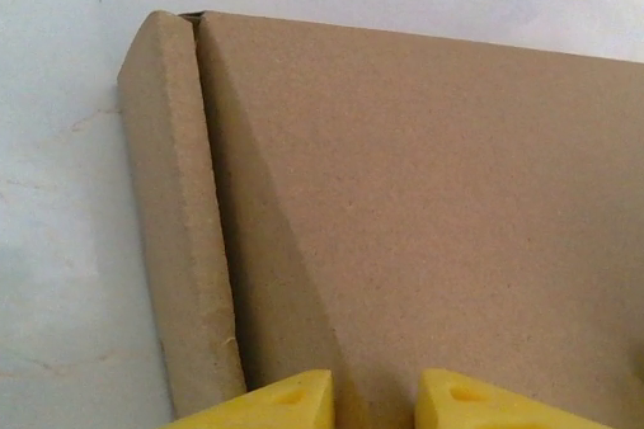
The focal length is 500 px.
I need to line up with the cardboard at pixel (498,215). How far sideways, in cm?

Right by 3 centimetres

The cardboard at pixel (498,215) - up or down from the tool axis in the wrist image?

Up

Tell me how much farther the gripper must advance to line up with the cardboard at pixel (498,215). [cm]

5 centimetres

